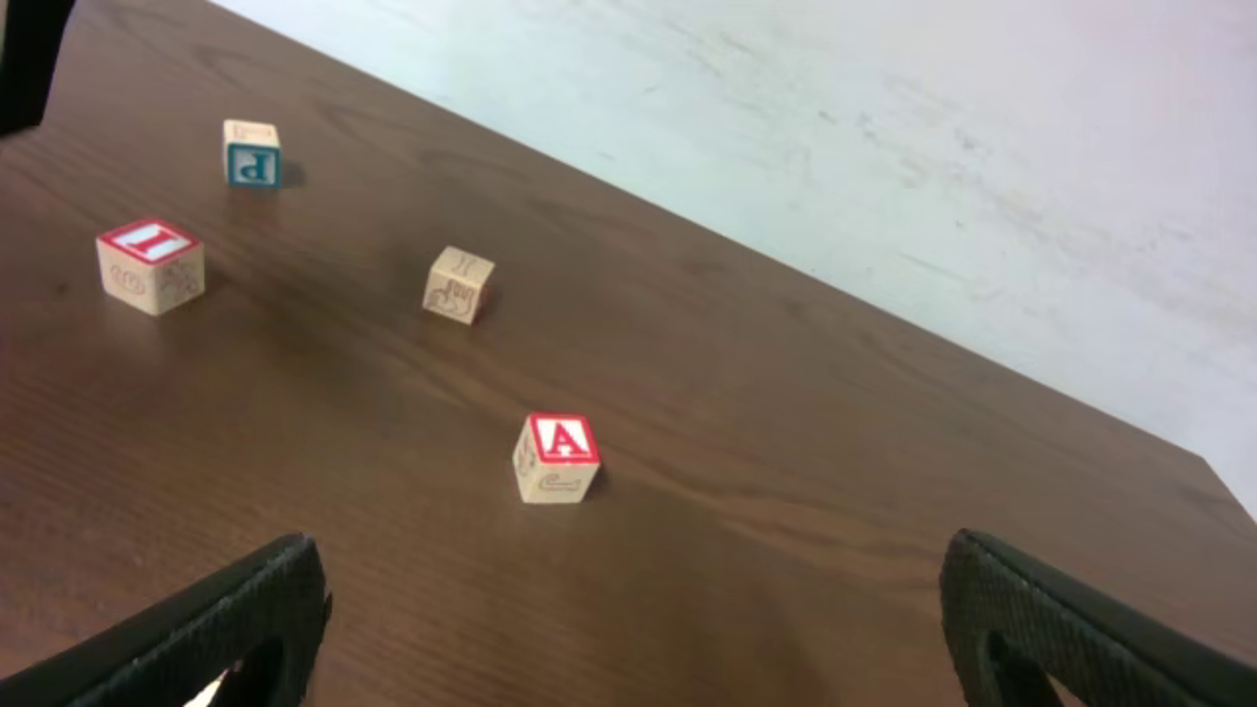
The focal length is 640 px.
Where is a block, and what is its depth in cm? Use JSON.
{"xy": [150, 254], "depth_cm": 28.6}
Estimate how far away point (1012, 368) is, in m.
0.639
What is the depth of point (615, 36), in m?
0.556
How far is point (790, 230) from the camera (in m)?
0.613
